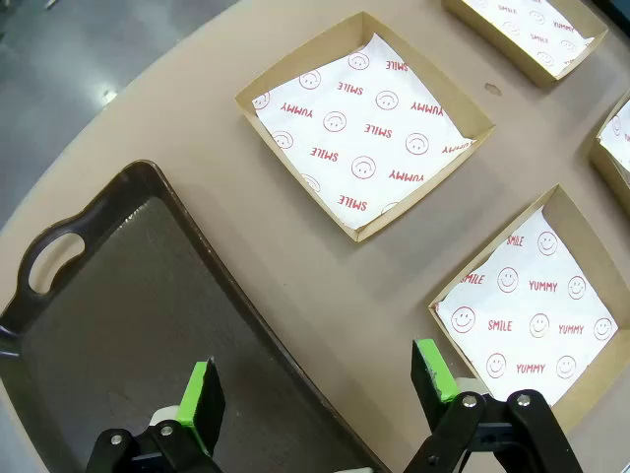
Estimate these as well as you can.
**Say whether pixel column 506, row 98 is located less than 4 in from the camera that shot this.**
No

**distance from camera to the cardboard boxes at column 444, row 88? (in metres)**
0.243 m

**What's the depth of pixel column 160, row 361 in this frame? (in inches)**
9.6 in

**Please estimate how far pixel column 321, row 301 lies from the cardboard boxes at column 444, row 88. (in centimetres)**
18.4 cm

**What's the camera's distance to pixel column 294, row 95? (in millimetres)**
267 mm

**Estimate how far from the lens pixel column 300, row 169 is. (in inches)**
10.1 in

